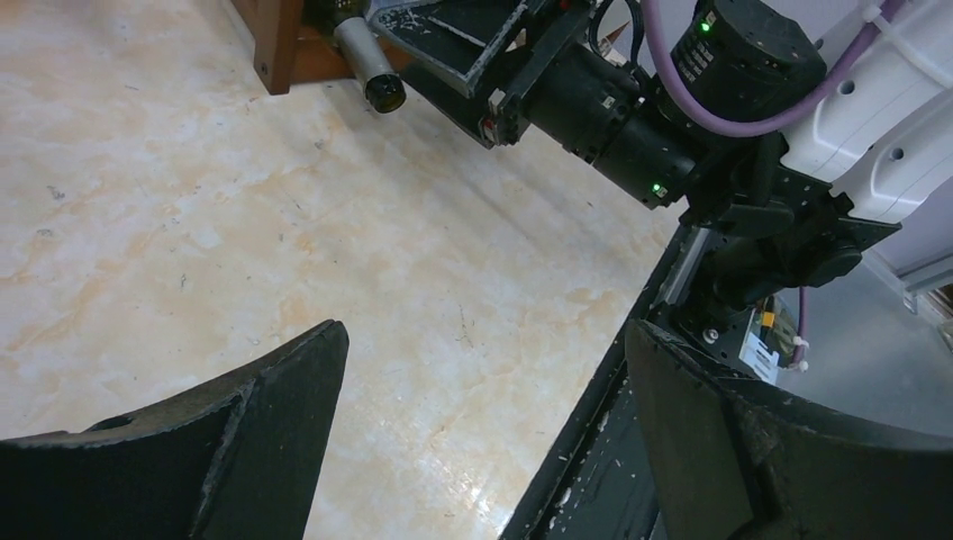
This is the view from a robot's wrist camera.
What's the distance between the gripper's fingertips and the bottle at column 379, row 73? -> approximately 275 millimeters
